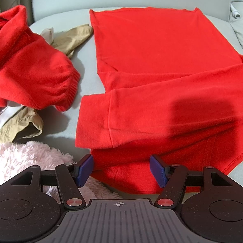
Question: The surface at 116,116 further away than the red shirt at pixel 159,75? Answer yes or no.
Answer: No

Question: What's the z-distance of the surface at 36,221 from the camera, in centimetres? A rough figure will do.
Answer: 4 centimetres

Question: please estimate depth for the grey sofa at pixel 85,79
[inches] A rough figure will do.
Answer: 10 inches

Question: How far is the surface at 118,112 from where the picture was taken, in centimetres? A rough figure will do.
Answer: 19 centimetres

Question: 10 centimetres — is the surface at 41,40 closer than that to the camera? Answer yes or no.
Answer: No

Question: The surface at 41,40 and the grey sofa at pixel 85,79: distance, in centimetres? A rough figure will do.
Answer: 12 centimetres

